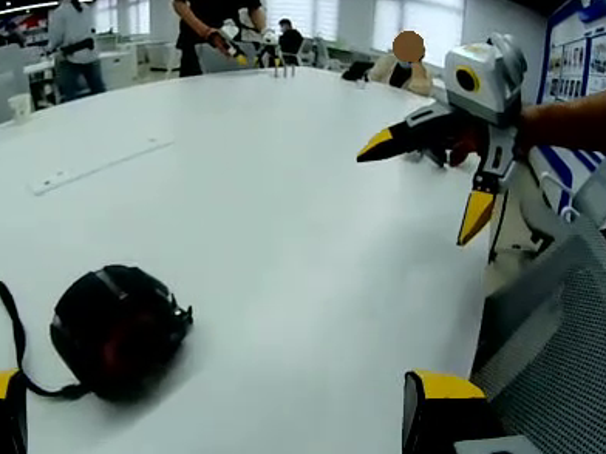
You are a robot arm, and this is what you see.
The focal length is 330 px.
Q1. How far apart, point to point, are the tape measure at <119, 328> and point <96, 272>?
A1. 0.041 meters

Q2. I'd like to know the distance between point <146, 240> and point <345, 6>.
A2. 5.756 meters

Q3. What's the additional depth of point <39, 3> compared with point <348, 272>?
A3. 3.201 meters

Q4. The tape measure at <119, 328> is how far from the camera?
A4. 0.162 meters

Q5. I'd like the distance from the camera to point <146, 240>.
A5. 0.346 meters

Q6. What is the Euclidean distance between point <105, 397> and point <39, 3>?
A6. 7.209 meters

